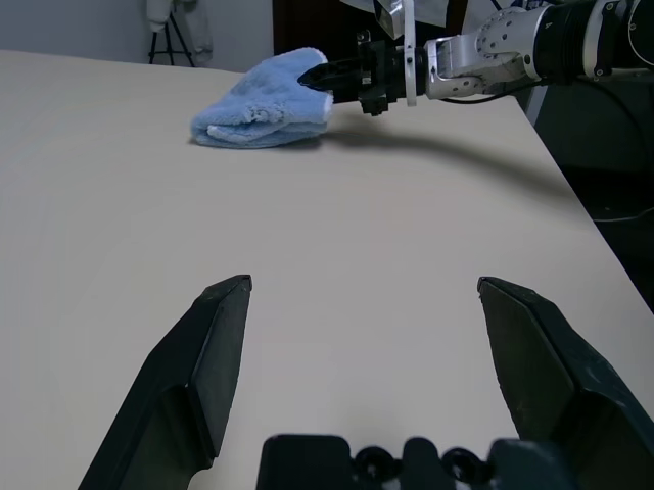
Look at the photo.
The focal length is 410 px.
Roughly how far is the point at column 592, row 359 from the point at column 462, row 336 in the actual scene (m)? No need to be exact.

0.16 m

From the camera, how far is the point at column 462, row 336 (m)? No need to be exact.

0.23 m

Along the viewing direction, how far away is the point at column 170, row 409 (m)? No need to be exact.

0.07 m

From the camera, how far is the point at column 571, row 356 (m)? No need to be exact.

0.08 m

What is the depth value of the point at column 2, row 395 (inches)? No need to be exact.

7 in

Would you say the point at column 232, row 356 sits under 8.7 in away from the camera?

yes

